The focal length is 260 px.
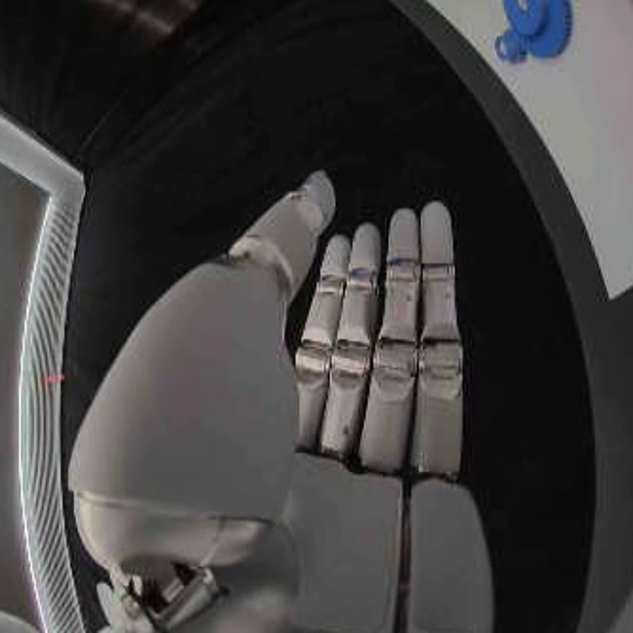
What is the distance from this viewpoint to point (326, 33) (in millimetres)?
763

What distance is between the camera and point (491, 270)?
21.32 inches

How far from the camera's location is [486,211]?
0.562 metres

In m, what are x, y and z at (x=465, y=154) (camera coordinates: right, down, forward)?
(0.414, -0.335, 0.589)

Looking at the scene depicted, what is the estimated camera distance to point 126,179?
1011 millimetres

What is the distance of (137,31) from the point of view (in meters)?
0.711

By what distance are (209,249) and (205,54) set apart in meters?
0.919

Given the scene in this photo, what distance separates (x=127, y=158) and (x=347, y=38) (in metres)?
1.198

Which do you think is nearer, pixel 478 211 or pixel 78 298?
pixel 478 211

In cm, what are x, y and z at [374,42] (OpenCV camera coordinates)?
(24.2, -75.3, 70.2)

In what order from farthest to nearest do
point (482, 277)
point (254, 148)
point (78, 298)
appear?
point (78, 298), point (254, 148), point (482, 277)

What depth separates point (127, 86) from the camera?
907 millimetres

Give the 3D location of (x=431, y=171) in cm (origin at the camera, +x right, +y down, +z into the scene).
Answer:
(31.3, -29.7, 61.4)

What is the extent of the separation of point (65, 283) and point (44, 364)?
43.1cm

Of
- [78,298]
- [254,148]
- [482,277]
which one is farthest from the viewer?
[78,298]

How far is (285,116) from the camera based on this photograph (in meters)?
0.765

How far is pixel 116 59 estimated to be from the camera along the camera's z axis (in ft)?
2.515

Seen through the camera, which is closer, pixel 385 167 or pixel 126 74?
pixel 385 167

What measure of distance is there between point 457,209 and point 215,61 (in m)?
1.165

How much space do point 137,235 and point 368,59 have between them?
42.37 inches

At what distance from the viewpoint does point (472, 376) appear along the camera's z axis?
0.512 metres

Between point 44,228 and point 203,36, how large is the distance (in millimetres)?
1306
